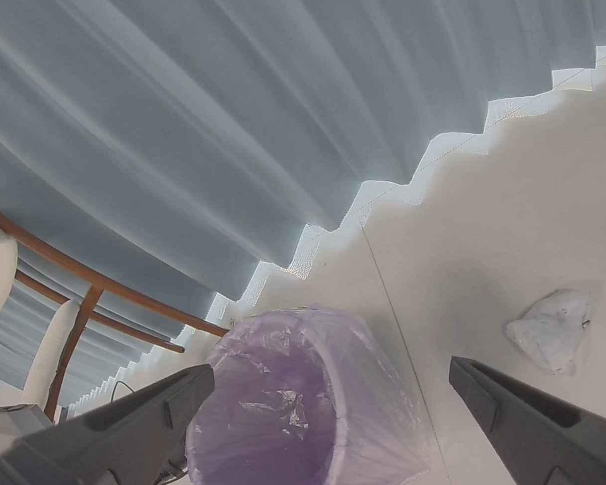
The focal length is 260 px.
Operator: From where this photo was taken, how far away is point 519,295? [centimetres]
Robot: 29.5 centimetres, roughly.
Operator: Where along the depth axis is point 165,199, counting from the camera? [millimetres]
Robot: 595 millimetres from the camera.
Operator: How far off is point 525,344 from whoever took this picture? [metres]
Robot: Around 0.230 metres.
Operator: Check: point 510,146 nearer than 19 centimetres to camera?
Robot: no
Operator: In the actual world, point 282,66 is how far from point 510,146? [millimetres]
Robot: Best guess: 487 millimetres.
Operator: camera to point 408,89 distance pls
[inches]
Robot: The depth is 16.9 inches.
